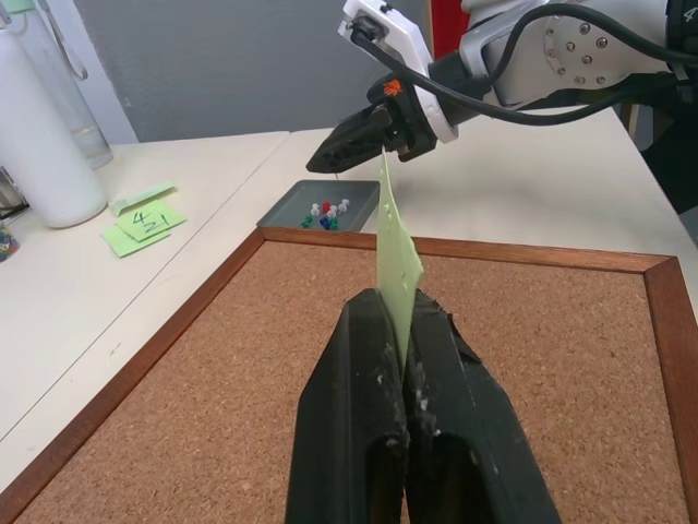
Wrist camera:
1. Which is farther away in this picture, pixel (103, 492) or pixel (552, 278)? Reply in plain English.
Of the pair pixel (103, 492) and pixel (552, 278), the one farther out is pixel (552, 278).
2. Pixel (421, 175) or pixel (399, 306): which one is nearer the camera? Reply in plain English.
Of pixel (421, 175) and pixel (399, 306), the camera is closer to pixel (399, 306).
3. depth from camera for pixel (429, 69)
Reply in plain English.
Pixel (429, 69) has a depth from the camera of 28.7 cm.
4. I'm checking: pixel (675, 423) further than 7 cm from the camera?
Yes.
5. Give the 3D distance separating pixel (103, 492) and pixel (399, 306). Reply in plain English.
The 3D distance between pixel (103, 492) and pixel (399, 306) comes to 19.3 cm.
